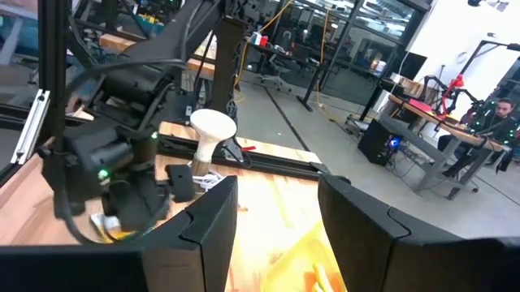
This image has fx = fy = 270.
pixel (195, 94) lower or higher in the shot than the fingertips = Higher
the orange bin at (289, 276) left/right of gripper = Right
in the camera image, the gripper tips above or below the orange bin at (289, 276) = Above
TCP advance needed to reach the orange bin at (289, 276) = 25.8cm
